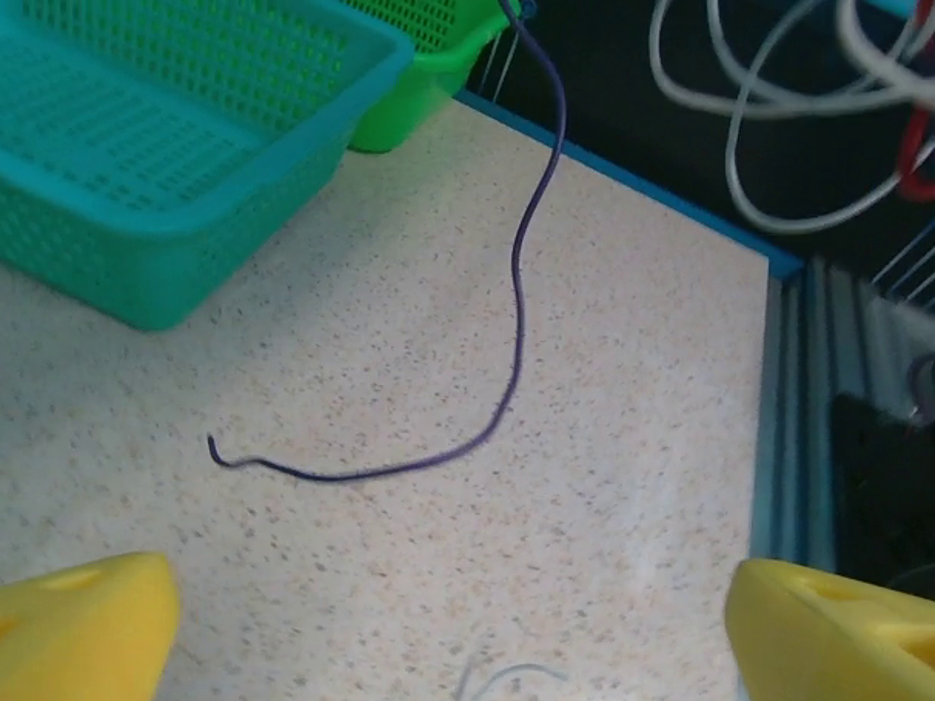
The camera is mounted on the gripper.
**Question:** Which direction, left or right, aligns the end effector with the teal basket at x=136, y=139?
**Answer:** Left, that's it.

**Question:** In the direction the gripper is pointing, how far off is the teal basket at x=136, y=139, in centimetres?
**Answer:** Roughly 36.2 cm ahead of the tips.

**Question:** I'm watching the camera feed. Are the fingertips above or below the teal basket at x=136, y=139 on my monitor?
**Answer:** The fingertips appear below the teal basket at x=136, y=139 in the frame.

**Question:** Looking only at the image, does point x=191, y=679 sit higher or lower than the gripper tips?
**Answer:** In the image, point x=191, y=679 appears lower than the gripper tips.

